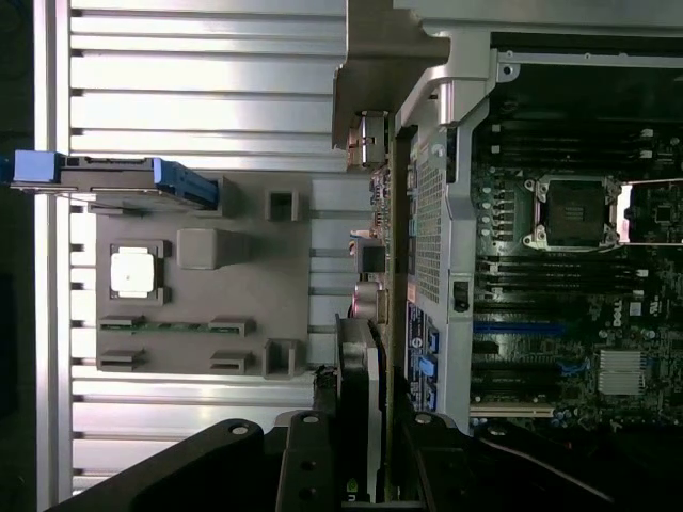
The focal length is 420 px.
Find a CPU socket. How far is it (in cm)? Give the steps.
Location: (574, 207)
Endpoints: (533, 212), (616, 214)
Apparent size = sqrt((616 - 533)**2 + (214 - 212)**2) = 83 px
Physical size ~ 8.3 cm
Depth = focal length * physical size / apparent size = 420 * 8.3 / 83 = 42.0 cm
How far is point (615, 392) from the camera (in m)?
0.417
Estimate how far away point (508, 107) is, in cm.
38.0
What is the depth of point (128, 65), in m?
0.428
